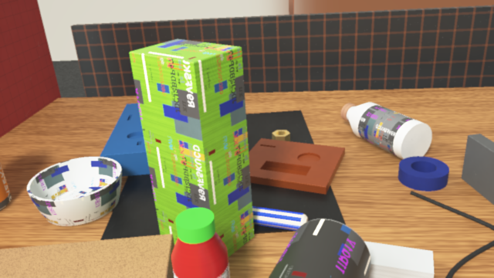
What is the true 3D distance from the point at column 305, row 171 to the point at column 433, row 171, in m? Roughly 0.169m.
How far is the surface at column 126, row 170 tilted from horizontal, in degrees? Roughly 90°.
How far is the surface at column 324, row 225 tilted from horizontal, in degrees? Roughly 5°.
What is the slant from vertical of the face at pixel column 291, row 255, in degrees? Roughly 59°.
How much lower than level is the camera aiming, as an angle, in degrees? Roughly 24°.
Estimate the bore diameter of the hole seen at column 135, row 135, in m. Roughly 0.027m.
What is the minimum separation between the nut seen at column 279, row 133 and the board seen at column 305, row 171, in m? Roughly 0.007m.
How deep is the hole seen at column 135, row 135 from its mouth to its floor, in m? Roughly 0.006m.
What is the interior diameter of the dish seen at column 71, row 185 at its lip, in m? Roughly 0.108m.
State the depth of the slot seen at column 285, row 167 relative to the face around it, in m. Roughly 0.009m.
